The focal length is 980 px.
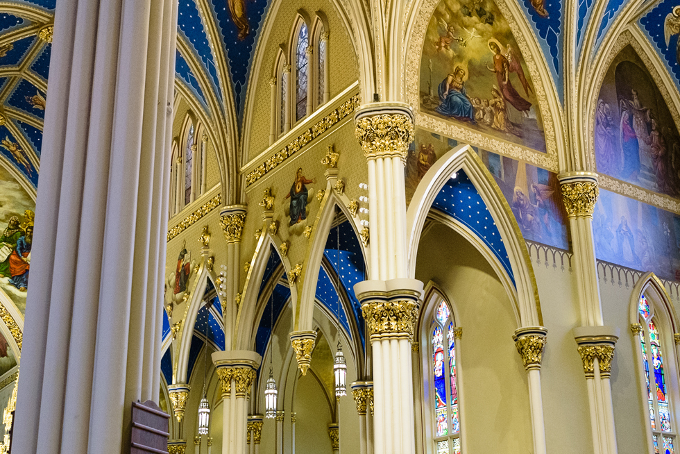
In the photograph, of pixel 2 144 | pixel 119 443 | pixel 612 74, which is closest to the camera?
pixel 119 443

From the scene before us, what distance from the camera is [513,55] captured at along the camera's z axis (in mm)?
18067

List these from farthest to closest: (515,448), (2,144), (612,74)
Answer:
(2,144) > (612,74) > (515,448)

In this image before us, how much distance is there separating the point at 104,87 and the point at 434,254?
1353cm

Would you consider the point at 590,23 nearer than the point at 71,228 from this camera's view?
No

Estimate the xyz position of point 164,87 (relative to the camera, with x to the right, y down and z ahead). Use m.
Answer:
(-1.10, -0.86, 6.11)

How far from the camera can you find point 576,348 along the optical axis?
666 inches

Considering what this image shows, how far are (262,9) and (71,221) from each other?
13.6m

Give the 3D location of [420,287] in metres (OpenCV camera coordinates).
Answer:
(1.18, 0.90, 14.54)

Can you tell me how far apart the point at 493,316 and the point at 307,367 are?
3533mm

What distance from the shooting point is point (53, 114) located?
19.2ft

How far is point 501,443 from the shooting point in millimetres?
16740

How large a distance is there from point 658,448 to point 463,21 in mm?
8351

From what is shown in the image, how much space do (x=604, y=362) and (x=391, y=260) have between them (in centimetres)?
472

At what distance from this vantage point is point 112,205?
560 cm

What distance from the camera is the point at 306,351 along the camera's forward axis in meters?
16.2

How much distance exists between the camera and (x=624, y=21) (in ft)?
61.0

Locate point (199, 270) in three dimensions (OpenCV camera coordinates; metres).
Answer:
(-2.84, 0.88, 19.72)

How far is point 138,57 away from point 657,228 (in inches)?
605

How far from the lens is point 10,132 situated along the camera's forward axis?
23369 mm

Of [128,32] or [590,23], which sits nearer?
[128,32]

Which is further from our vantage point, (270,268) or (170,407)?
(170,407)

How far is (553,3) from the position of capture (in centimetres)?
1791
